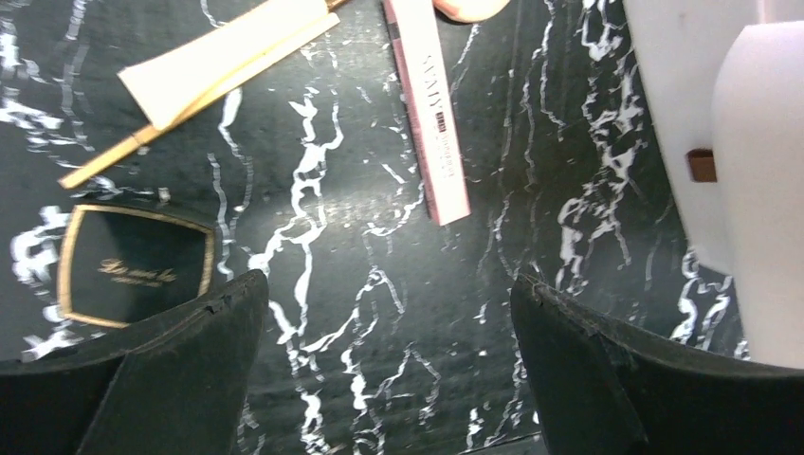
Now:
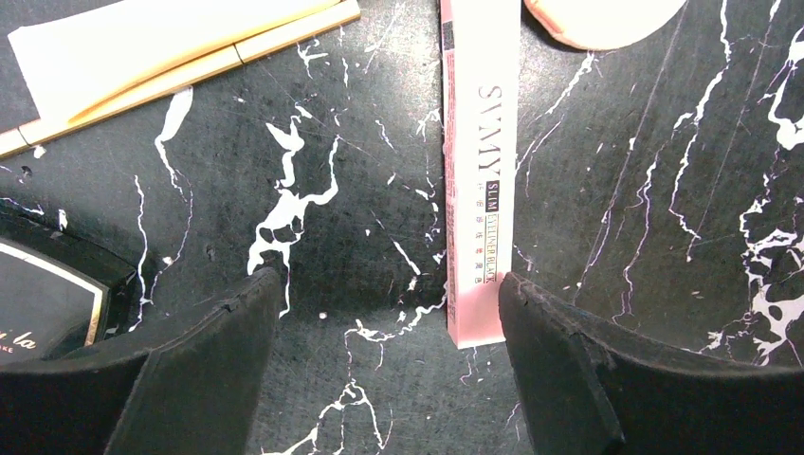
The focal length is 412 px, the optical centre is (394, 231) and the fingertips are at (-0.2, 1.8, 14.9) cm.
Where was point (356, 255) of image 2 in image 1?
[361, 178]
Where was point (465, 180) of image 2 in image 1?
[423, 116]
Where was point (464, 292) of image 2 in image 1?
[437, 188]
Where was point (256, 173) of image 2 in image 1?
[288, 136]
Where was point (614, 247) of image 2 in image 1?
[516, 140]
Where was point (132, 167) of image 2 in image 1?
[207, 148]
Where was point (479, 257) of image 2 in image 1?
[442, 162]
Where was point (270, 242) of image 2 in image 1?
[305, 181]
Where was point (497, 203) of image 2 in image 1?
[444, 126]
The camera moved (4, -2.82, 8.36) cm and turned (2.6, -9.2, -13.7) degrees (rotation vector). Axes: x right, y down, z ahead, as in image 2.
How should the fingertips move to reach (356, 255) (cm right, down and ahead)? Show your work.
In image 1: (361, 178)
Lens distortion: small
Corrected for the turn = (361, 178) rotated by (-2.6, 9.2, 13.7) degrees = (438, 198)
Disparity in x = 438 - 356 = 82 px
Pixels from centre = 438 - 394 = 44 px
Depth = (focal length * move right - pixels from centre * move ahead) / disparity = (412 * 4 - 44 * 8.36) / 82 = (1648 - 367.84) / 82 = 1280.16 / 82 = 15.6 cm
Right of the camera = (x - centre x) * depth / focal length = (356 - 394) * 15.6 / 412 = -1.4 cm
Down from the camera = (y - centre y) * depth / focal length = (255 - 231) * 15.6 / 412 = 0.9 cm
From the fingertips = (right, down, depth) - fingertips = (-1.4, 0.9, 15.6) - (-0.2, 1.8, 14.9) = (-1.2, -0.9, 0.7) cm
If I closed now, would that point be between the fingertips? maybe
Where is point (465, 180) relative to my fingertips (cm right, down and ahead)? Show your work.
In image 1: (423, 116)
Lens distortion: small
Corrected for the turn = (423, 116) rotated by (-2.6, 9.2, 13.7) degrees = (515, 151)
Disparity in x = 515 - 465 = 50 px
Pixels from centre = 515 - 394 = 121 px
Depth = (focal length * move right - pixels from centre * move ahead) / disparity = (412 * 4 - 121 * 8.36) / 50 = (1648 - 1011.56) / 50 = 636.44 / 50 = 12.7 cm
Right of the camera = (x - centre x) * depth / focal length = (465 - 394) * 12.7 / 412 = 2.2 cm
Down from the camera = (y - centre y) * depth / focal length = (180 - 231) * 12.7 / 412 = -1.6 cm
From the fingertips = (right, down, depth) - fingertips = (2.2, -1.6, 12.7) - (-0.2, 1.8, 14.9) = (2.4, -3.4, -2.2) cm
If I closed now, would that point be between the fingertips? no
